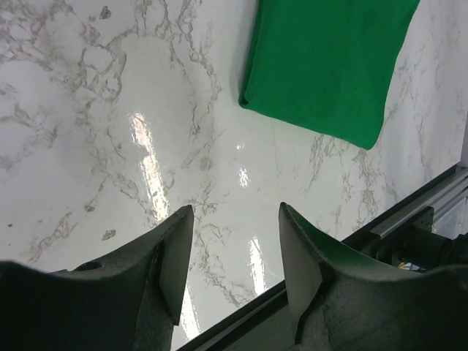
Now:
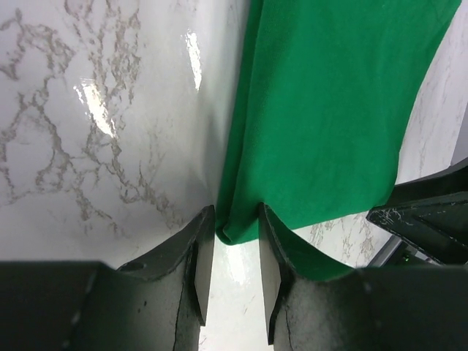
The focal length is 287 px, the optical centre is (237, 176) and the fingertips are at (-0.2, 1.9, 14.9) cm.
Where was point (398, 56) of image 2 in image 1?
[373, 21]
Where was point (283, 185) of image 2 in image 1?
[284, 76]
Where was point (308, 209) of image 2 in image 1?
[302, 103]
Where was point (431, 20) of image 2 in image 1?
[397, 0]
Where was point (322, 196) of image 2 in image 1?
[314, 100]
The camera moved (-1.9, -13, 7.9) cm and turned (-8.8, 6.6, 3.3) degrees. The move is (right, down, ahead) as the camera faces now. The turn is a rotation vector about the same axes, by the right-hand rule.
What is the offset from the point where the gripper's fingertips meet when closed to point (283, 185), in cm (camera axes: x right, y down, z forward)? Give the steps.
Same point in image 1: (284, 76)
Lens distortion: small
Without the rotation = (284, 76) rotated by (8.8, -6.6, -3.3) degrees = (245, 23)
Parallax in y = 23 - 185 = -162 px
Pixels from centre = 23 - 176 = -153 px
Depth = (focal length × move down - pixels from centre × move ahead) / parallax = (287 × (-13) - (-153) × 7.9) / (-162) = (-3731 - (-1208.7)) / (-162) = -2522.3 / (-162) = 15.6 cm
Right of the camera = (x - centre x) × depth / focal length = (283 - 237) × 15.6 / 287 = 2.5 cm
Down from the camera = (y - centre y) × depth / focal length = (185 - 176) × 15.6 / 287 = 0.5 cm
Offset = (right, down, depth) - fingertips = (2.5, 0.5, 15.6) - (-0.2, 1.9, 14.9) = (2.7, -1.4, 0.7) cm
Would closing now pinch that exact spot? maybe
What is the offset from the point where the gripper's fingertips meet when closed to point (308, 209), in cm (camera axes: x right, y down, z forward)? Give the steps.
Same point in image 1: (302, 103)
Lens distortion: small
Without the rotation = (302, 103) rotated by (8.8, -6.6, -3.3) degrees = (265, 53)
Parallax in y = 53 - 209 = -156 px
Pixels from centre = 53 - 176 = -123 px
Depth = (focal length × move down - pixels from centre × move ahead) / parallax = (287 × (-13) - (-123) × 7.9) / (-156) = (-3731 - (-971.7)) / (-156) = -2759.3 / (-156) = 17.7 cm
Right of the camera = (x - centre x) × depth / focal length = (308 - 237) × 17.7 / 287 = 4.4 cm
Down from the camera = (y - centre y) × depth / focal length = (209 - 176) × 17.7 / 287 = 2.0 cm
Offset = (right, down, depth) - fingertips = (4.4, 2.0, 17.7) - (-0.2, 1.9, 14.9) = (4.6, 0.1, 2.8) cm
Would closing now pinch that exact spot? no
